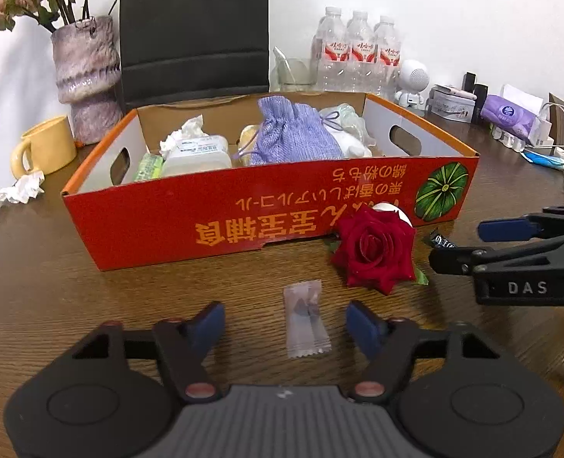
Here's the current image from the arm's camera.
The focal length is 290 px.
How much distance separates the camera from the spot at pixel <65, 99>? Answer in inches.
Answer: Its depth is about 14.4 in.
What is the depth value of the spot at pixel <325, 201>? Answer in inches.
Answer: Depth: 7.7 in.
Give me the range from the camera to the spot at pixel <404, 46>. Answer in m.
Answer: 0.545 m.
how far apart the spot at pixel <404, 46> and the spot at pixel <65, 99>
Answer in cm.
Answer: I get 72.9 cm.
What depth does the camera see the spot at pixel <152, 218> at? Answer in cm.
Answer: The spot at pixel <152, 218> sits about 17.3 cm away.
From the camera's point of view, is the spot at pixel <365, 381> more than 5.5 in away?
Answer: nope
